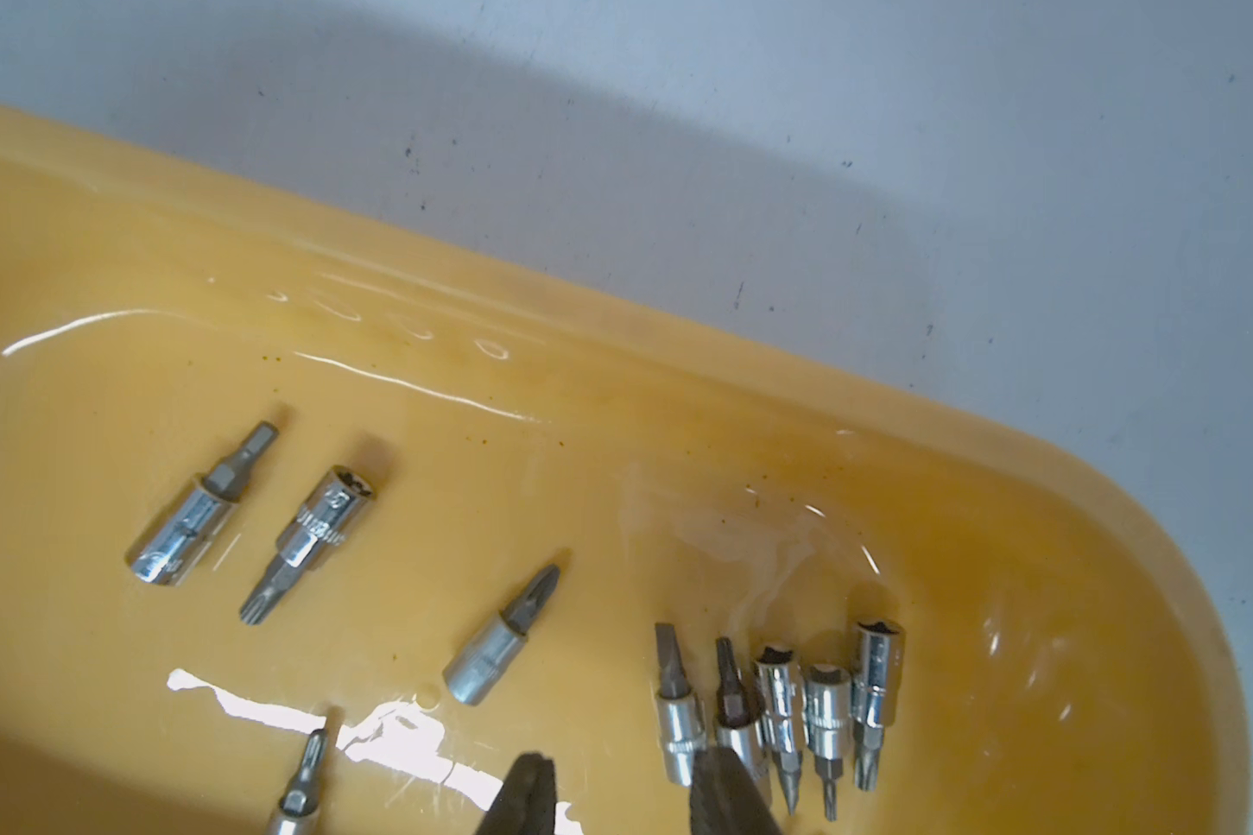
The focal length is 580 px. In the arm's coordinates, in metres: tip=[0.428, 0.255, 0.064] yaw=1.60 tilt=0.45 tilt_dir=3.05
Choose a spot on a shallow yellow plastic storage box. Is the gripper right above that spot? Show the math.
Shallow yellow plastic storage box: pixel (19, 314)
Where the gripper would land: (576, 655)
Error right in the picture ≈ -0.123 m
Error up in the picture ≈ 0.073 m
Picture right, in the arm's axes = (cos(yaw), sin(yaw)) = (cos(1.60), sin(1.60)) = (-0.029, 1.000)
Picture up, in the arm's axes = (-sin(yaw), cos(yaw)) = (-1.000, -0.029)
Move = error right * picture right + error up * picture up = -0.123 * (-0.029, 1.000) + 0.073 * (-1.000, -0.029) = (-0.069, -0.125) m
Target = tip + move = (0.428, 0.255) + (-0.069, -0.125) = (0.359, 0.130) m
Length of the move = sqrt((-0.069)^2 + (-0.125)^2) = 0.143 m
Lined up (within 0.02 m)? 0.143 >= 0.02, so no
